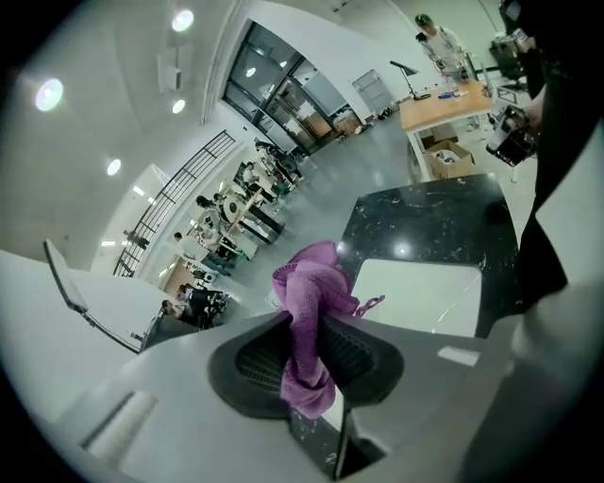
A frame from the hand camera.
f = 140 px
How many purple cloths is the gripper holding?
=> The gripper is holding one purple cloth.
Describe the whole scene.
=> A gripper with black fingers holds a bunched purple cloth near a black table with a pale, flat rectangular surface on it. Behind it is a large white-walled room with a grey floor, where several people are gathered around work tables. A wooden-topped table with a desk lamp stands toward the upper right, and there are large dark-framed windows or doors at the back.
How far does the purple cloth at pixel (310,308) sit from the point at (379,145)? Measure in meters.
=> 2.95 m
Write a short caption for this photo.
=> Gripper holding a purple cloth
